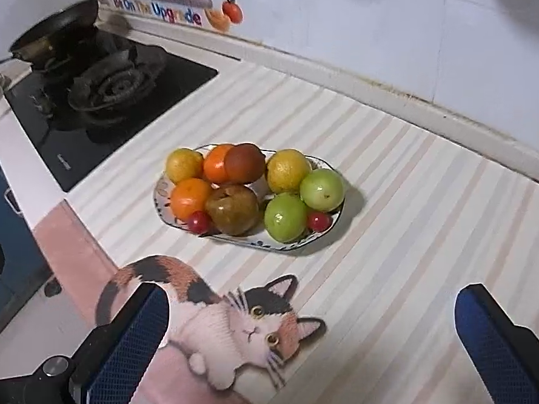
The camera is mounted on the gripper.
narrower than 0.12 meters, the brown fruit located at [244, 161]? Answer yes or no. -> yes
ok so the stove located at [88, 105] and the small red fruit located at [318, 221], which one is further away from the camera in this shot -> the stove
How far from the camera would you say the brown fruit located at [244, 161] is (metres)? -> 0.473 meters
